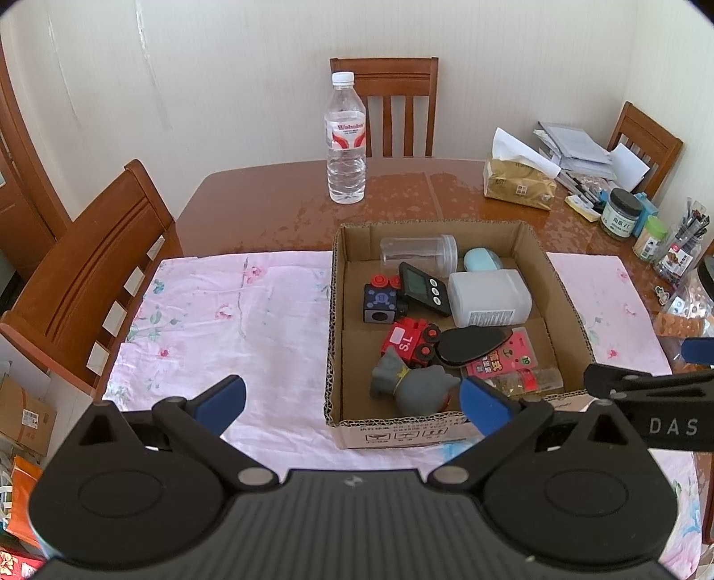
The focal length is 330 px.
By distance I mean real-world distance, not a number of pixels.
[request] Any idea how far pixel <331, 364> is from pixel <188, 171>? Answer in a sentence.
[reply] Pixel <331, 364> and pixel <188, 171> are 144.4 cm apart.
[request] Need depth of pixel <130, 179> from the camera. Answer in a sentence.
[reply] Pixel <130, 179> has a depth from the camera of 47.3 cm.
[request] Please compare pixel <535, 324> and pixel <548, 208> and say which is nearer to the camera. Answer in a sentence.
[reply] In the depth comparison of pixel <535, 324> and pixel <548, 208>, the closer one is pixel <535, 324>.
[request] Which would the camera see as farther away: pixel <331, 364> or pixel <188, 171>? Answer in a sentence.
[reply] As for pixel <331, 364> and pixel <188, 171>, the farther away is pixel <188, 171>.
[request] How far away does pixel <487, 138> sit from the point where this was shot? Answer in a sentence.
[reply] The photo places pixel <487, 138> at a depth of 120.5 cm.
